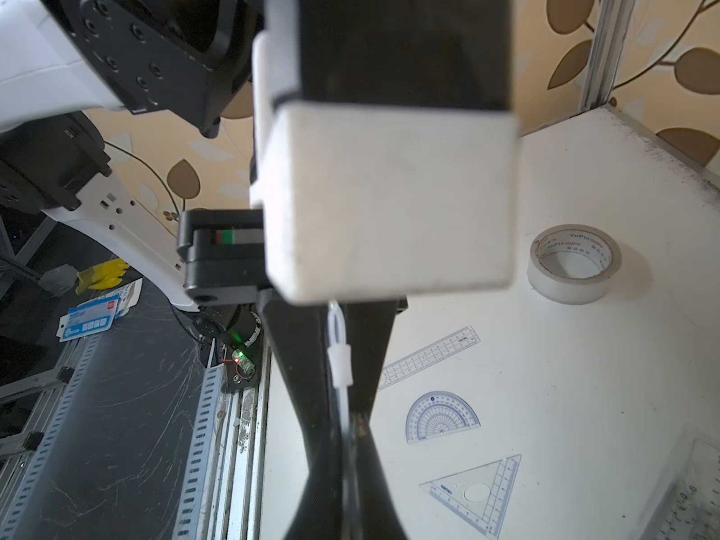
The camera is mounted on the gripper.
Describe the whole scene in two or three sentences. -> A black and white robot gripper fills the middle of the view above a white tabletop with a roll of tape, a straight ruler, a protractor and a triangular set square. To the left, part of a black and white robot arm stands near metal rails and a dark surface, with something yellow and a blue and white package farther back. The wall behind has a beige covering with a brown leaf pattern.
From the viewpoint of this shot, is pixel (596, 33) under 37 cm away? Reply YES or NO. -> NO
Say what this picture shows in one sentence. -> A robot gripper hangs over a white table that holds a roll of tape and clear measuring tools, including a ruler, a protractor and a set square.
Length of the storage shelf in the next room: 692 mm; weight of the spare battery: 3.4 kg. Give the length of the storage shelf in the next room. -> 692 mm
Distance of the tape roll at (572, 262) from camera < 18 cm? Reply YES or NO. -> NO
Pixel (203, 513) is how far from pixel (596, 33)? Round it. -> 98 cm
How much is the distance from the tape roll at (572, 262) to pixel (652, 479)? Round it. -> 23 cm
